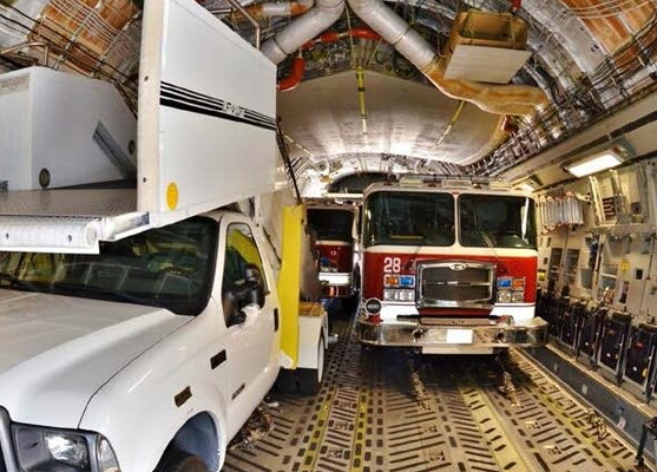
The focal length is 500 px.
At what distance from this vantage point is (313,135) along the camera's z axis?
10.9 metres

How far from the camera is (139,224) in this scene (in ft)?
7.89

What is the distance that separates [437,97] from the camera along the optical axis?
26.8 feet

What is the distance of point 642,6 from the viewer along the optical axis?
4.67 meters

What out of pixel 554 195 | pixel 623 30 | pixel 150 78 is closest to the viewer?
pixel 150 78

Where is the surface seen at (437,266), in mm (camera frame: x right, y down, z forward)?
(1325, 373, 6382)

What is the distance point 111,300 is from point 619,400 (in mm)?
5075

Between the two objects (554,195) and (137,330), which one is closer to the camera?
(137,330)

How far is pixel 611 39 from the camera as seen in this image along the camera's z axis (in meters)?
5.33

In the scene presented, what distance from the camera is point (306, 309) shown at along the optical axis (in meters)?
5.72

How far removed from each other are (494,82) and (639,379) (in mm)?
3772

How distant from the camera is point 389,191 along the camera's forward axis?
663 cm

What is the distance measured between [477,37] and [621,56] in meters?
1.38

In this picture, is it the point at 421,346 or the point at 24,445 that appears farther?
the point at 421,346

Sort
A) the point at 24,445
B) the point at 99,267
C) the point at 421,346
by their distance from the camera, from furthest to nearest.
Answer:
the point at 421,346
the point at 99,267
the point at 24,445

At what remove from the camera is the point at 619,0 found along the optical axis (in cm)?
479

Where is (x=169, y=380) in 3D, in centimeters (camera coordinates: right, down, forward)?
(-80, 72, 243)

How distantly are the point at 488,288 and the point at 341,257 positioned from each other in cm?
463

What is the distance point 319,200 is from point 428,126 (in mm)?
2705

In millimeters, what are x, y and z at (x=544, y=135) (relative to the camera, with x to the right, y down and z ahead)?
(3249, -1539, 7973)

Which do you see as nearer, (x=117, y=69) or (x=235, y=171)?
(x=235, y=171)

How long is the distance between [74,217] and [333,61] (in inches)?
233

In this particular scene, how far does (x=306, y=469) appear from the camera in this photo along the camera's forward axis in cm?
408
